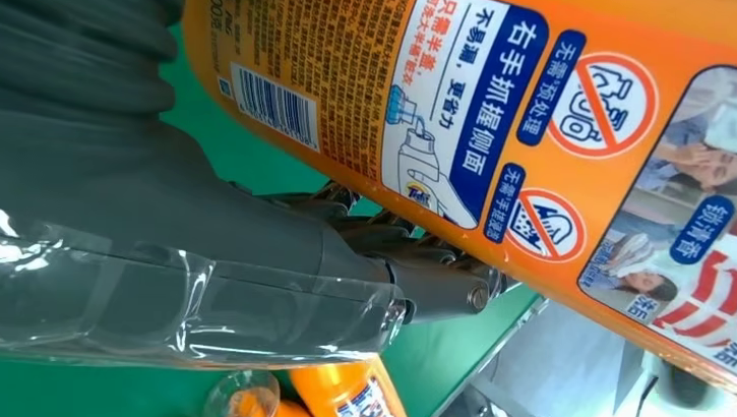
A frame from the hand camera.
greater camera distance (the spot at pixel (188, 84), the spot at pixel (517, 317)) = spot at pixel (517, 317)
the spot at pixel (105, 374)/the spot at pixel (449, 391) farther from lens = spot at pixel (449, 391)
camera depth of the spot at pixel (62, 370) (centimetres) = 29
depth at the spot at pixel (273, 162) (centimetres) = 32
camera-to-spot at pixel (216, 153) distance (centimetres) = 29
straight-line distance the spot at pixel (449, 391) to the spot at pixel (188, 84) (centimetres) = 56
